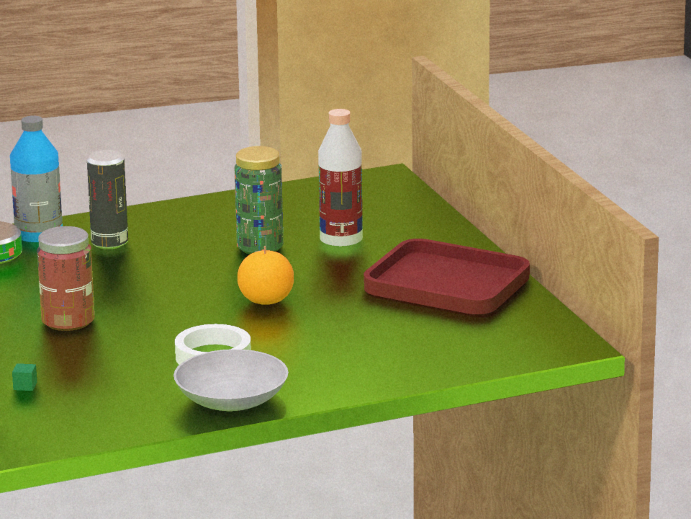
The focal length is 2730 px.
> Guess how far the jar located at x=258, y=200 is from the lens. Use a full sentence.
The depth at the jar located at x=258, y=200 is 3.83 m.
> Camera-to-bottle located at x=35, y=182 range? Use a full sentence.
In this image, the depth of the bottle located at x=35, y=182 is roughly 3.89 m.
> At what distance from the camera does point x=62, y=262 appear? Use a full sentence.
Point x=62, y=262 sits 3.60 m from the camera.
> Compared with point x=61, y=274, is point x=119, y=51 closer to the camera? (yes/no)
no
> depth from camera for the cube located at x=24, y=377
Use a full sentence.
From the lens, the cube located at x=24, y=377 is about 3.47 m away.
